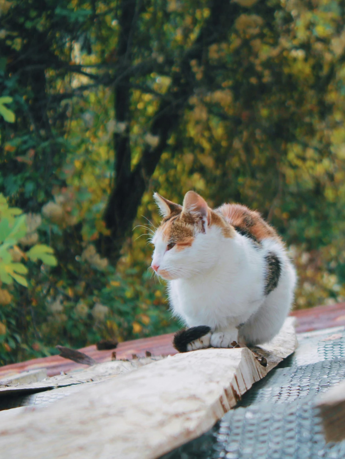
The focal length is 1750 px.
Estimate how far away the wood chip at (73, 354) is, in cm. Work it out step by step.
Edge pixels: (55, 347), (97, 363)
True span ≈ 7.4 cm
Span in pixels = √((97 - 55)² + (363 - 347)²) = 45 px
Distance = focal length × true span / span in pixels = 1750 × 7.4 / 45 = 287.8 cm
